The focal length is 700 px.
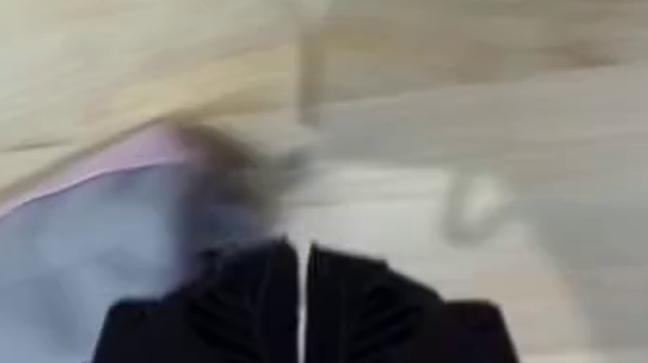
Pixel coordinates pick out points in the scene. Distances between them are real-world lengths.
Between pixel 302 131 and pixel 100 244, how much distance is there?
0.09m

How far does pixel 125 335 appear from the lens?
0.455 ft

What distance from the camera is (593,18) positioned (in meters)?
0.25

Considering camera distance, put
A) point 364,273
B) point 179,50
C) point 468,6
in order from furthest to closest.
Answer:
point 179,50
point 468,6
point 364,273

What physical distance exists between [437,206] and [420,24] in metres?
0.08

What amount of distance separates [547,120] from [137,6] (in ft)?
0.53

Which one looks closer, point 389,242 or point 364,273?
point 364,273

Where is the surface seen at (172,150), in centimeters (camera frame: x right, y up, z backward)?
(-6.2, 1.3, -28.7)

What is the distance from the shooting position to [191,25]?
271 millimetres

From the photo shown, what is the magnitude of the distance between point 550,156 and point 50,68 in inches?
8.01

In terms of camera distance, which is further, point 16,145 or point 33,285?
point 16,145

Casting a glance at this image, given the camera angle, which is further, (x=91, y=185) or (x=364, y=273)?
(x=91, y=185)

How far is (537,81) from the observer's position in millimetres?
263

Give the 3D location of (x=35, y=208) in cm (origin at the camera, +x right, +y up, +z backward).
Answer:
(-11.5, -1.1, -27.7)

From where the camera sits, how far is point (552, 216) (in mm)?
289

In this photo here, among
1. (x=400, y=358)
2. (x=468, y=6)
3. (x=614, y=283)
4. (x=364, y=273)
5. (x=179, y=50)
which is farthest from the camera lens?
(x=614, y=283)

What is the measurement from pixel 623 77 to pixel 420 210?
9.1cm

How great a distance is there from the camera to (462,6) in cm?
25.4

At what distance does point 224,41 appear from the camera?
272 mm

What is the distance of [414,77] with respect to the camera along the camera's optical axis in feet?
0.88

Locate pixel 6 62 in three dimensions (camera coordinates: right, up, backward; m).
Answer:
(-0.131, 0.049, -0.289)

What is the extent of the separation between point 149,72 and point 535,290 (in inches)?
7.39

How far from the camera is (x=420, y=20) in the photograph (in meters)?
0.26
